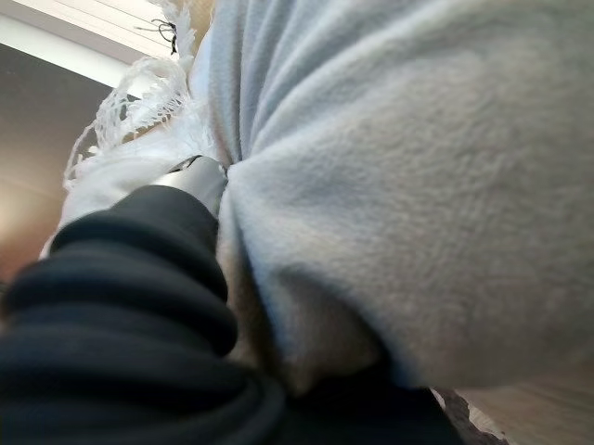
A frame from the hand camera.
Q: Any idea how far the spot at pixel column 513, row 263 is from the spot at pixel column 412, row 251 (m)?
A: Roughly 0.017 meters.
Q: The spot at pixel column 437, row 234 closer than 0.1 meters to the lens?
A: Yes.
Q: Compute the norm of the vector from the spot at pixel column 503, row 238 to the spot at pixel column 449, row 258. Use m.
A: Roughly 0.009 meters.
